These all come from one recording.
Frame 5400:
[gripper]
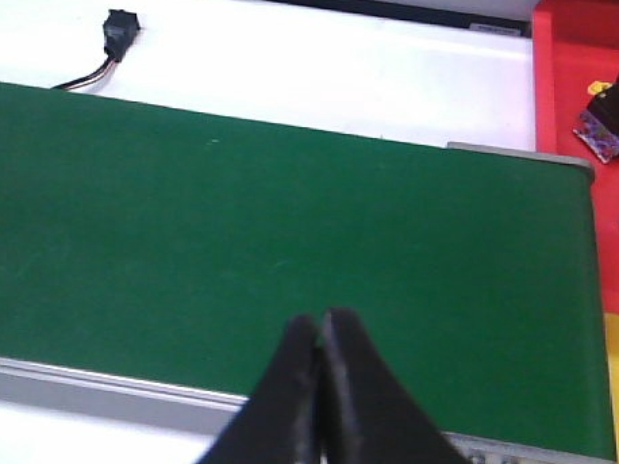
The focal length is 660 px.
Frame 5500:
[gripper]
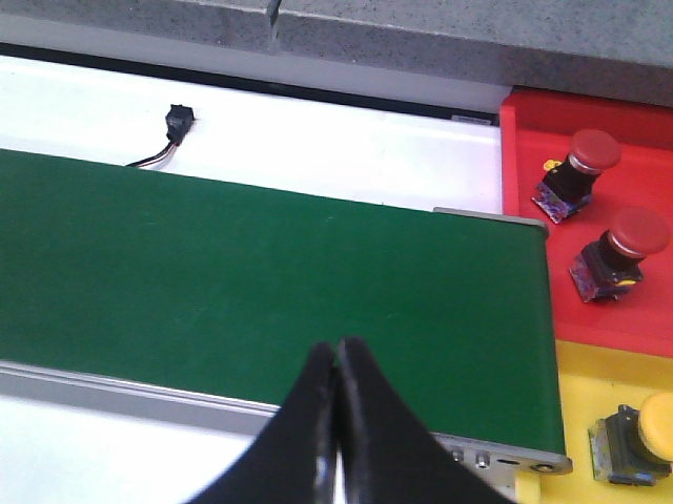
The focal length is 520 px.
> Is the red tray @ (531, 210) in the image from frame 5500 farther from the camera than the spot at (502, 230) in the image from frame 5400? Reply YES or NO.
YES.
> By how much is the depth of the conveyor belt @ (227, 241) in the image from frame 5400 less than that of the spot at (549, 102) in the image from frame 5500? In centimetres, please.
15.2
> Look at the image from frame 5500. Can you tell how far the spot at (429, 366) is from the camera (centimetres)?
29.6
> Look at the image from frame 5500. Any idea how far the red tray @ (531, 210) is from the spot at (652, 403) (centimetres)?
19.9
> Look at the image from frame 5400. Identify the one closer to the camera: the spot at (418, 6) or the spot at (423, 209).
spot at (423, 209)
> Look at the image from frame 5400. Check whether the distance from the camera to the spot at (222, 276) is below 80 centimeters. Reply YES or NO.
YES.
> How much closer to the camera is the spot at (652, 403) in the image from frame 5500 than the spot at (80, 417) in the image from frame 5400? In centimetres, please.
6.4
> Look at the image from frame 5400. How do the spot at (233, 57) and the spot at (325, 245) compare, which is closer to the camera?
spot at (325, 245)
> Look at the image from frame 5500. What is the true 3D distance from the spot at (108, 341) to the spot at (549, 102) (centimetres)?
41.1
